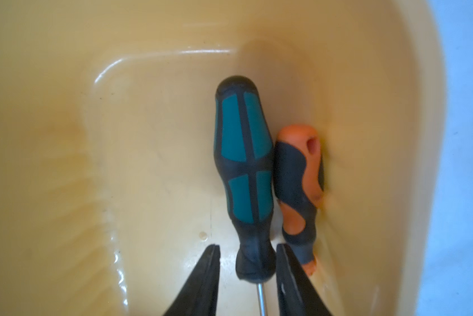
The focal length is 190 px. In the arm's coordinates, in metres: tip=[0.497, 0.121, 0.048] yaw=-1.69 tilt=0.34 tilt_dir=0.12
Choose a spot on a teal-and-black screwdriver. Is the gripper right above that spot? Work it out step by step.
Teal-and-black screwdriver: pixel (244, 165)
Going straight down, the gripper lands at: (249, 255)
Error right in the image ≈ -0.001 m
Error up in the image ≈ 0.044 m
Image right, in the arm's axes = (cos(yaw), sin(yaw)) = (cos(-1.69), sin(-1.69)) = (-0.119, -0.993)
Image up, in the arm's axes = (-sin(yaw), cos(yaw)) = (0.993, -0.119)
Move = error right × image right + error up × image up = -0.001 × (-0.119, -0.993) + 0.044 × (0.993, -0.119) = (0.044, -0.004) m
Goal = tip + move = (0.497, 0.121) + (0.044, -0.004) = (0.541, 0.117) m
Distance to move = √(0.044² + (-0.004)²) = 0.044 m
Lined up (within 0.02 m)? 0.044 ≥ 0.02, so no
